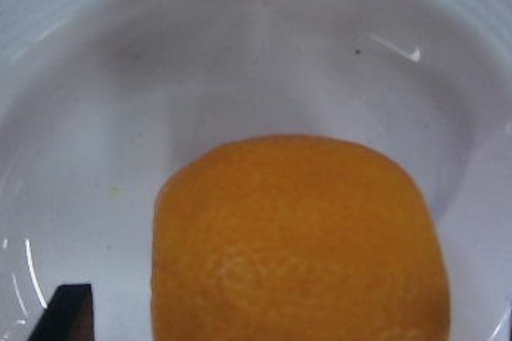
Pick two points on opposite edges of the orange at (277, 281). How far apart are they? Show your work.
True size: about 6.5 cm
Endpoints: (152, 281), (446, 281)
Size in pixels = 446 - 152 = 294 px
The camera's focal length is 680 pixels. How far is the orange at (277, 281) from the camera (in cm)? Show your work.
Distance from the camera = focal length * true size / size in pixels = 680 * 6.5 / 294 = 15.0 cm
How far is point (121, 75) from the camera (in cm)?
16.3
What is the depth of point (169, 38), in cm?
15.9
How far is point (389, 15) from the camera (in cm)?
16.1
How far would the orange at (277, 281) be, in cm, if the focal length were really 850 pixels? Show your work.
Distance from the camera = focal length * true size / size in pixels = 850 * 6.5 / 294 = 18.8 cm
